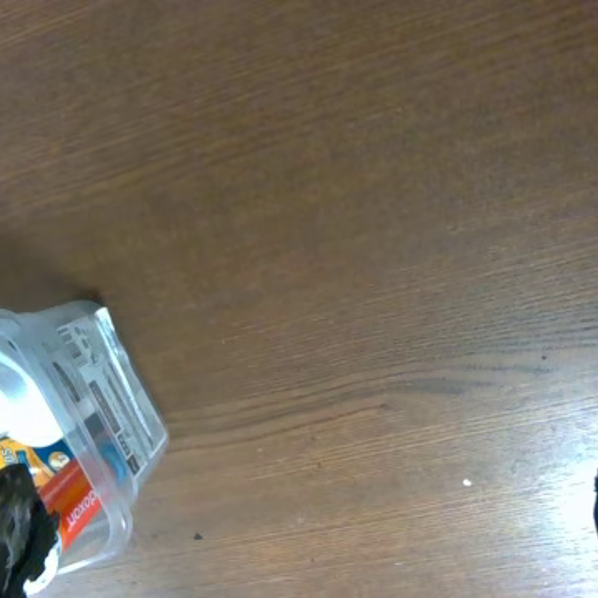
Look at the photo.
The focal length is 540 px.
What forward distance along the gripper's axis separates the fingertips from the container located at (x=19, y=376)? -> 13.6 cm
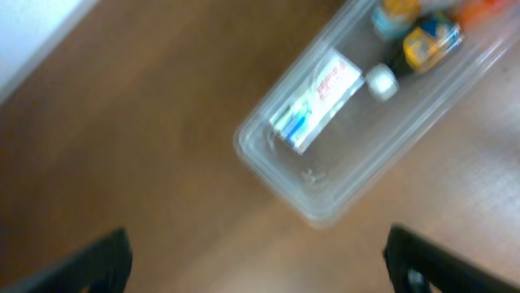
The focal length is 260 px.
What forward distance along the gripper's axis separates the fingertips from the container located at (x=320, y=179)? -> 24.0 cm
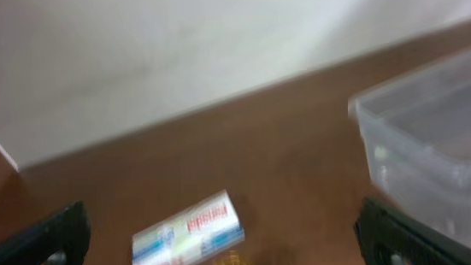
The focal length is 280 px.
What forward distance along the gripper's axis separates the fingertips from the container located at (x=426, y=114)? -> 20.9 cm
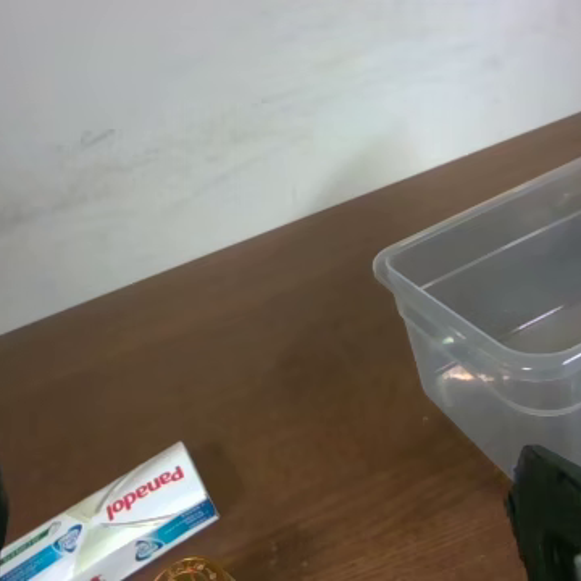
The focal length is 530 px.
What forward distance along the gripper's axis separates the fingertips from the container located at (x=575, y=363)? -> 9.2 cm
